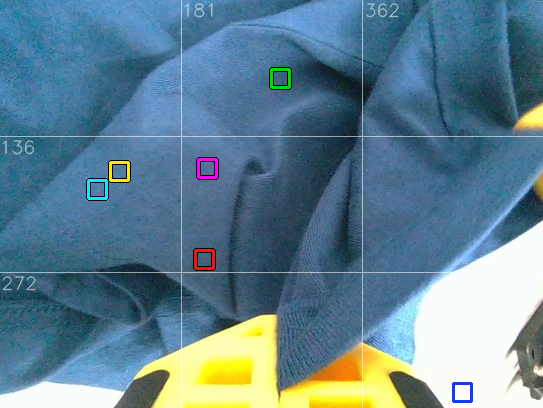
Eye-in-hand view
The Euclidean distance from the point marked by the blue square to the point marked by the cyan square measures 313 millimeters.
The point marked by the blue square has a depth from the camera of 279 millimeters.
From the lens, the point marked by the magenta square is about 110 millimeters away.
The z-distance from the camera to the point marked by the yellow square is 106 millimeters.
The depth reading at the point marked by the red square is 107 millimeters.
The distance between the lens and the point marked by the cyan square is 105 millimeters.
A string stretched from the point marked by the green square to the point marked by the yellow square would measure 75 millimeters.
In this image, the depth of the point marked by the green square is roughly 143 millimeters.
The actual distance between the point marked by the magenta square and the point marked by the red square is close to 28 millimeters.
